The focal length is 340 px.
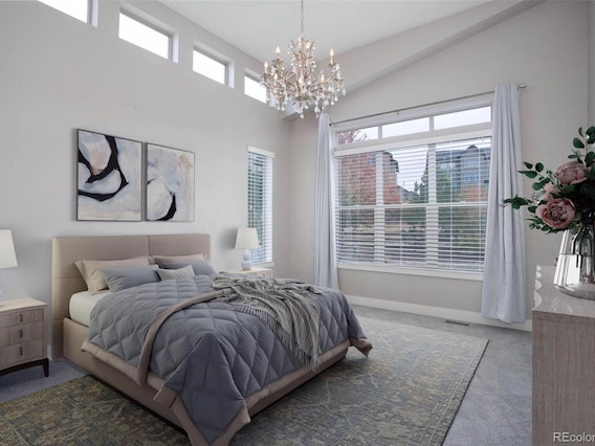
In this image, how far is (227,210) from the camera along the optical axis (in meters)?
4.90

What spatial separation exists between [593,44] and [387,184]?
2.62m

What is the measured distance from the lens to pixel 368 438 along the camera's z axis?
6.50ft

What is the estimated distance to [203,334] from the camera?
1.86m

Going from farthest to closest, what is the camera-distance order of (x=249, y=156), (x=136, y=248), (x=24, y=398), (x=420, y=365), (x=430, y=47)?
(x=249, y=156), (x=430, y=47), (x=136, y=248), (x=420, y=365), (x=24, y=398)

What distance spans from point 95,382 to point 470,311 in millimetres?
4256

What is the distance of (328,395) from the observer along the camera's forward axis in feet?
8.07

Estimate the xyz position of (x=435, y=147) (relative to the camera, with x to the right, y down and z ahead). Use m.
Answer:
(1.90, -1.05, 4.73)

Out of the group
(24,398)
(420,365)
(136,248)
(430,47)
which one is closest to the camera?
(24,398)

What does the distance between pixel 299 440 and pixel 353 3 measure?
4.38 metres

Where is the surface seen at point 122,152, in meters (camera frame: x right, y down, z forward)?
(-1.92, -0.77, 3.61)

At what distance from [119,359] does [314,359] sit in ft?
4.42

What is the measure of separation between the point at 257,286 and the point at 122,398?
126 centimetres

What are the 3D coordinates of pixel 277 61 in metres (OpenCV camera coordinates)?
(-0.19, -1.45, 3.01)

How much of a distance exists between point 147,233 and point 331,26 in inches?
140

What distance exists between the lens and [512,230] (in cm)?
403

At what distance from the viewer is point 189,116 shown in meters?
4.35

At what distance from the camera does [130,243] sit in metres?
3.58

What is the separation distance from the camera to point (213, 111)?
4668 mm

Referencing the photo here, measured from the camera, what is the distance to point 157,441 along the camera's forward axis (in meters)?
1.89

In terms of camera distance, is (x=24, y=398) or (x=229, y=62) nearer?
(x=24, y=398)

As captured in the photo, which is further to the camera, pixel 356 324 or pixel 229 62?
pixel 229 62
